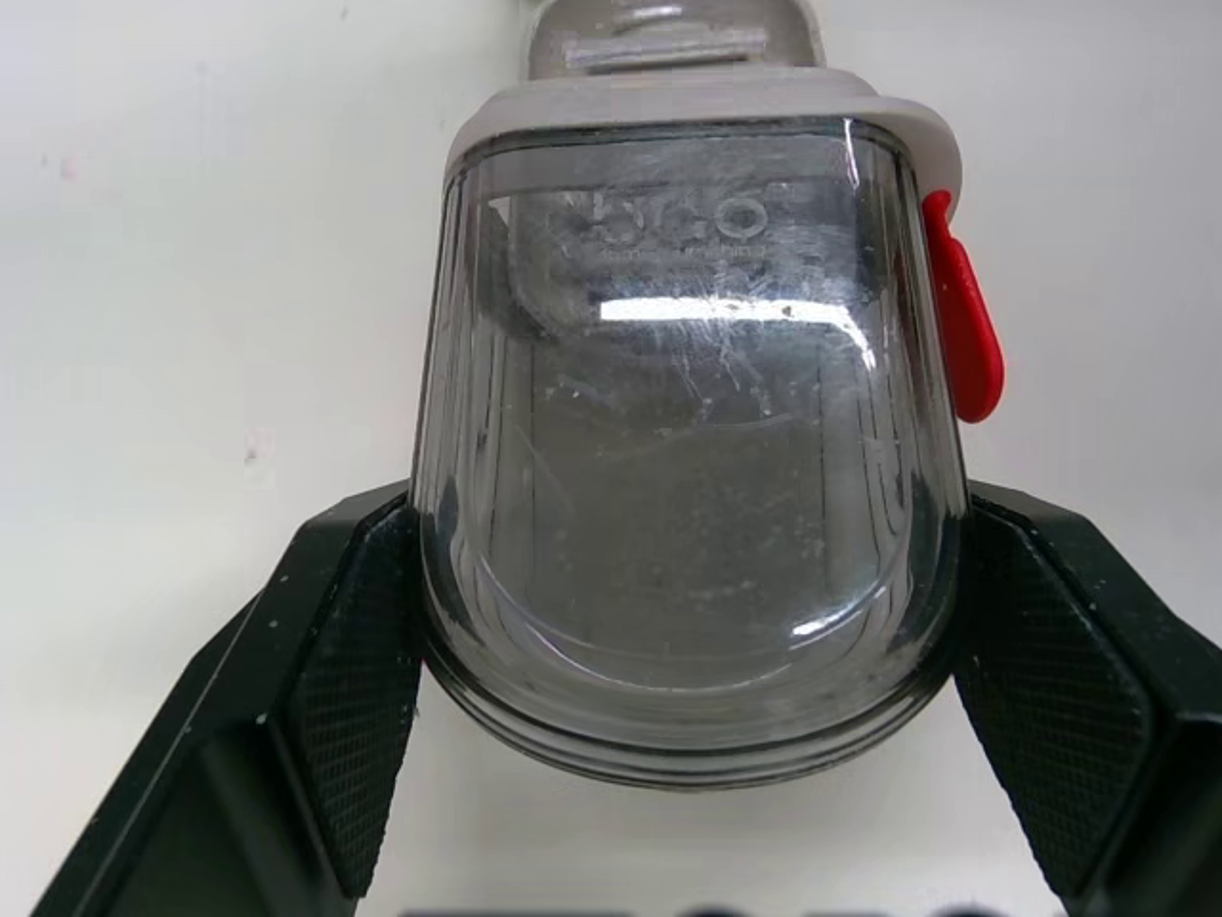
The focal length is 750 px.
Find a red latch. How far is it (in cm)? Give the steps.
Pixel: (969, 339)
Endpoints: (945, 192), (985, 420)
Apparent span = √((985 − 945)² + (420 − 192)²) = 231 px
True span ≈ 3.1 cm
Distance = focal length × true span ÷ apparent span = 750 × 3.1 ÷ 231 = 10.1 cm
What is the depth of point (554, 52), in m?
0.115
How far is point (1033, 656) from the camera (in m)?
0.070
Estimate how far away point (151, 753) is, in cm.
5.6
